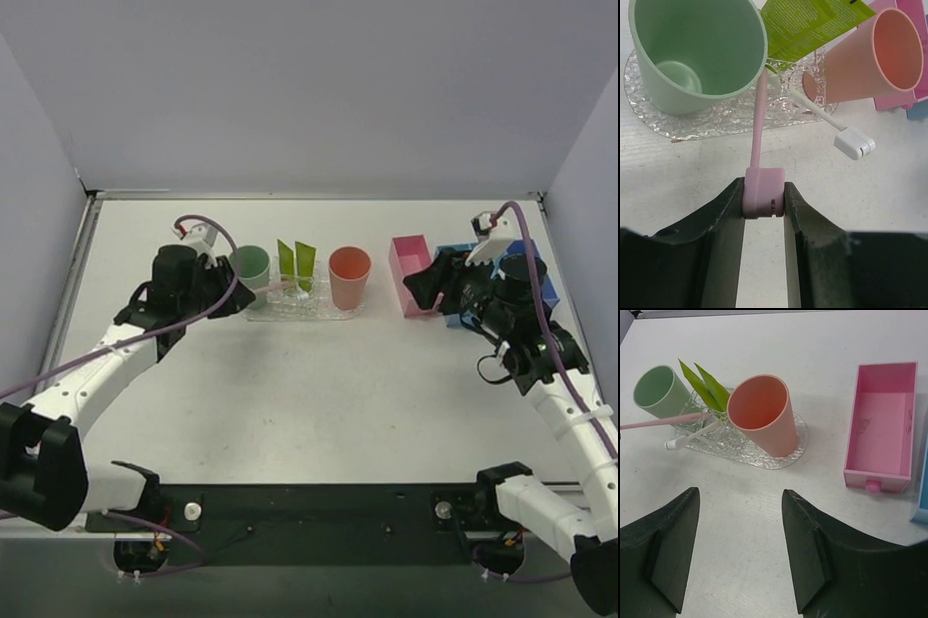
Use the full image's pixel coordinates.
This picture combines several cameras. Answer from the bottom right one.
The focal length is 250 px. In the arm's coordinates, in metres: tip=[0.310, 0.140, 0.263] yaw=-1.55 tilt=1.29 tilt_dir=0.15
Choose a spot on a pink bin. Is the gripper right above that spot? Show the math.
Pink bin: pixel (880, 425)
Where the gripper would land: (809, 539)
Error right in the picture ≈ 0.125 m
Error up in the picture ≈ 0.164 m
Picture right, in the arm's axes = (cos(yaw), sin(yaw)) = (cos(-1.55), sin(-1.55)) = (0.021, -1.000)
Picture up, in the arm's axes = (-sin(yaw), cos(yaw)) = (1.000, 0.021)
Move = error right · picture right + error up · picture up = 0.125 · (0.021, -1.000) + 0.164 · (1.000, 0.021) = (0.167, -0.122) m
Target = tip + move = (0.310, 0.140) + (0.167, -0.122) = (0.477, 0.018) m
Distance to move = √(0.167² + (-0.122)²) = 0.207 m
Lined up (within 0.02 m)? 0.207 ≥ 0.02, so no
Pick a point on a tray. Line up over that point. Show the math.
Tray: pixel (733, 445)
Where the gripper would land: (809, 539)
Error right in the picture ≈ -0.126 m
Error up in the picture ≈ 0.178 m
Picture right, in the arm's axes = (cos(yaw), sin(yaw)) = (cos(-1.55), sin(-1.55)) = (0.021, -1.000)
Picture up, in the arm's axes = (-sin(yaw), cos(yaw)) = (1.000, 0.021)
Move = error right · picture right + error up · picture up = -0.126 · (0.021, -1.000) + 0.178 · (1.000, 0.021) = (0.175, 0.130) m
Target = tip + move = (0.310, 0.140) + (0.175, 0.130) = (0.485, 0.270) m
Distance to move = √(0.175² + 0.130²) = 0.218 m
Lined up to begin with (within 0.02 m)? 0.218 ≥ 0.02, so no
